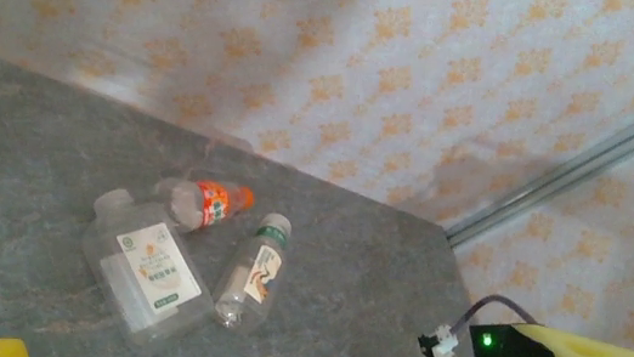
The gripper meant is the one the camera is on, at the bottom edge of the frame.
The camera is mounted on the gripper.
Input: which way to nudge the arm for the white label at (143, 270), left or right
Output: Left.
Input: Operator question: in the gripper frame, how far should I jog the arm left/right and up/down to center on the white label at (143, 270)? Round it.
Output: 0.12 m left, 0.22 m down.
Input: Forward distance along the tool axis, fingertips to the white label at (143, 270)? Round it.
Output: Approximately 0.31 m.
